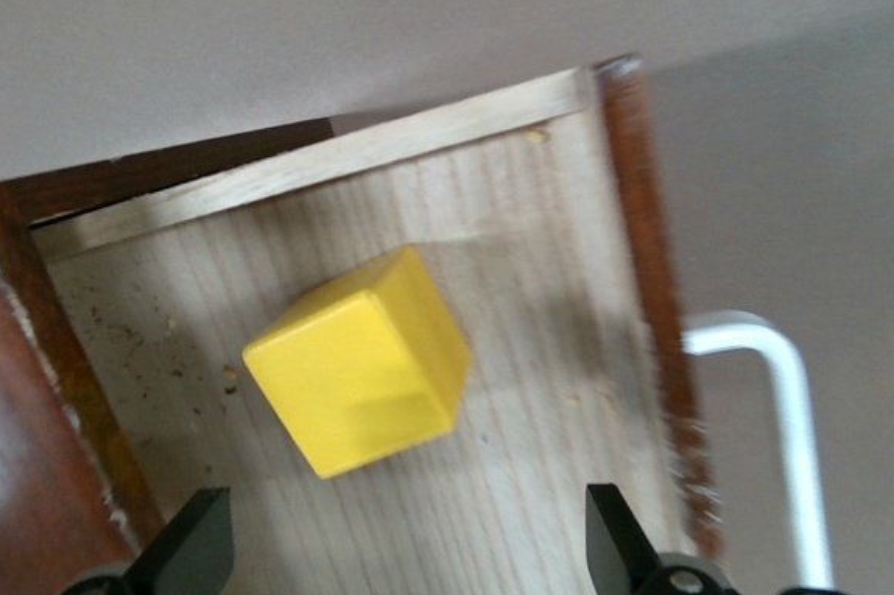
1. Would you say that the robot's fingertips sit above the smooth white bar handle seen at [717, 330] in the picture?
No
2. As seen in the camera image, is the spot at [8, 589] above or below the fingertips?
Below
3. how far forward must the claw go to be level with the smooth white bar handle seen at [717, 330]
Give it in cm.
2.5 cm
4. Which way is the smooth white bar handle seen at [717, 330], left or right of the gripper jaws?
Right
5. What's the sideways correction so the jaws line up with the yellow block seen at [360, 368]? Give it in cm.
1.2 cm left
